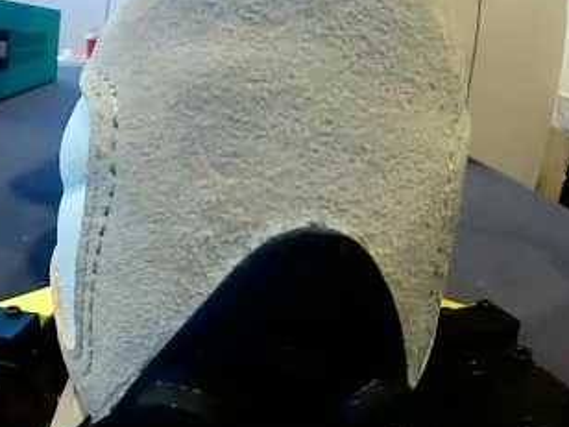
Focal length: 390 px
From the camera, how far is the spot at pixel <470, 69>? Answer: 87.1 in
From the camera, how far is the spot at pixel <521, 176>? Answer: 100.9 in
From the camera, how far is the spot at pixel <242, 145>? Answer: 2.2 in
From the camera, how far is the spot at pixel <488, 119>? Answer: 93.0 in
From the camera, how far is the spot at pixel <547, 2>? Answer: 79.1 in
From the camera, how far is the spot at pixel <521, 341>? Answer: 5.9 in
